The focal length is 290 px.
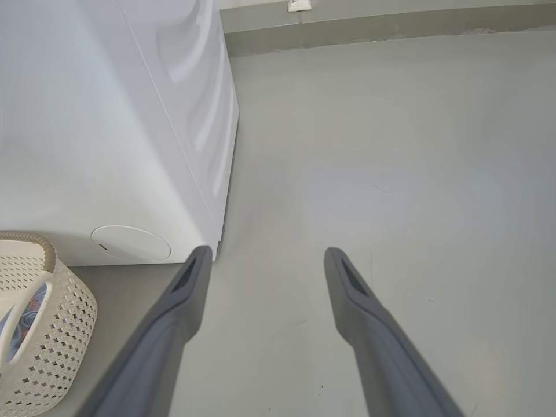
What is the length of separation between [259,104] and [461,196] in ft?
1.572

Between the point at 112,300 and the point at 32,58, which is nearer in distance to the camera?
the point at 32,58

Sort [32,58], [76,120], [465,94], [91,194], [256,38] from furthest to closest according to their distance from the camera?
[256,38] → [465,94] → [91,194] → [76,120] → [32,58]

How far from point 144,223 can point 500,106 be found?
0.733 m

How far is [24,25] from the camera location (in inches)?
6.61

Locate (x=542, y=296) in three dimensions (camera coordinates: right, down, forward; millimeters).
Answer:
(345, 114, 376)

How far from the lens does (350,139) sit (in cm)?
59.8

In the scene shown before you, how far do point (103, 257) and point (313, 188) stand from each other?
0.369 meters

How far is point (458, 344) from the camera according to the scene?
352 millimetres

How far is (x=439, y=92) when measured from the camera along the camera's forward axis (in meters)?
0.665

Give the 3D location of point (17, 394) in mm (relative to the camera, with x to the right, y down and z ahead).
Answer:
(-277, 198, 271)

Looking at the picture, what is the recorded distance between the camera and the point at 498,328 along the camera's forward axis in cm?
35.8

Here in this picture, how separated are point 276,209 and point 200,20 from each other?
1.026 ft

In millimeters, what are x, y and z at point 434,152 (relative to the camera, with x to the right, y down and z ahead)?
(296, -105, 551)

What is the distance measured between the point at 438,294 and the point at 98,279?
1.699 ft

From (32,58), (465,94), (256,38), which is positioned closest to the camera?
(32,58)

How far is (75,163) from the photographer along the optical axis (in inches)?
10.36

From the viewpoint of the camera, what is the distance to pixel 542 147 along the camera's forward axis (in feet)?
1.753

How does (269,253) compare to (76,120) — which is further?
(269,253)

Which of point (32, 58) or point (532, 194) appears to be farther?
point (532, 194)

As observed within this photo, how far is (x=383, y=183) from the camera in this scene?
1.696 feet

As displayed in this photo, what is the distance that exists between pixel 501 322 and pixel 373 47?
2.493ft

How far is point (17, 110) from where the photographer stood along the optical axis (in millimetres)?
216
